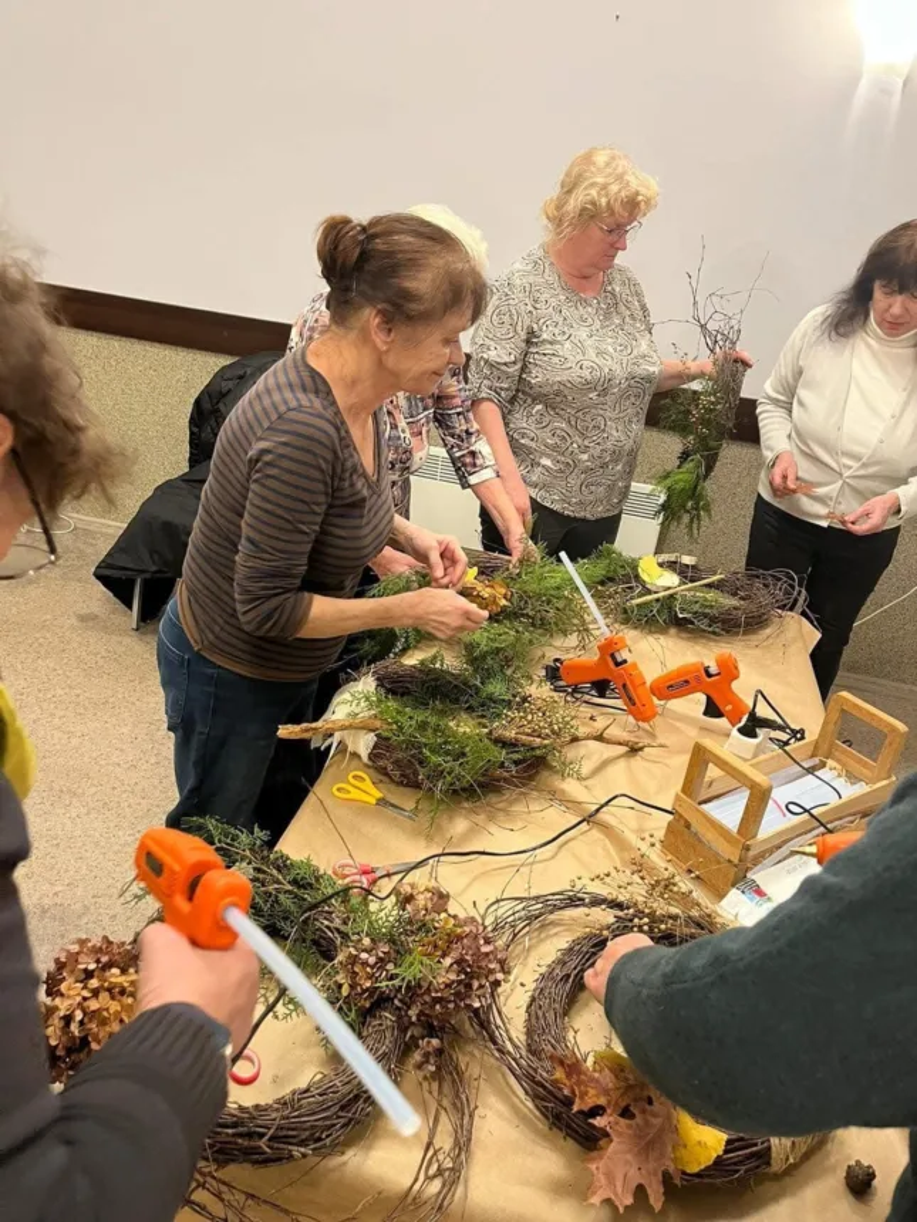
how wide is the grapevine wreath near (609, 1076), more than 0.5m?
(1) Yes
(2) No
(2) No
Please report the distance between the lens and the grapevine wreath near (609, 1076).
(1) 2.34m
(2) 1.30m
(2) 1.30m
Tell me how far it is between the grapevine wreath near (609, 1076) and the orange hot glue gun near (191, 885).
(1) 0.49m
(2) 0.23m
(1) 0.49m
